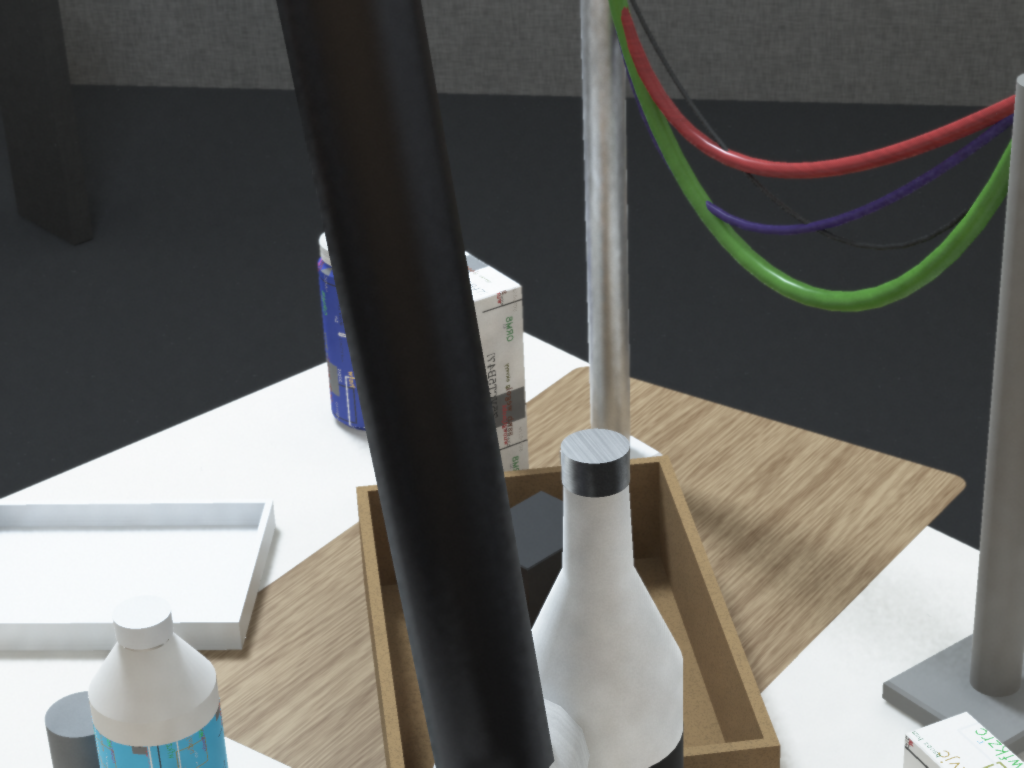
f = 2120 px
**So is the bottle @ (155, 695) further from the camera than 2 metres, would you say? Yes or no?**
No.

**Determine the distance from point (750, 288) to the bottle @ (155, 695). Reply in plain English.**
The actual distance between point (750, 288) and the bottle @ (155, 695) is close to 2.49 metres.

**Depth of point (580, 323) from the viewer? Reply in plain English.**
Relative to the camera, point (580, 323) sits at a depth of 3.40 metres.

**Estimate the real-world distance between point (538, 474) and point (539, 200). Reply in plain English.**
Point (539, 200) lies at a distance from point (538, 474) of about 2.53 metres.

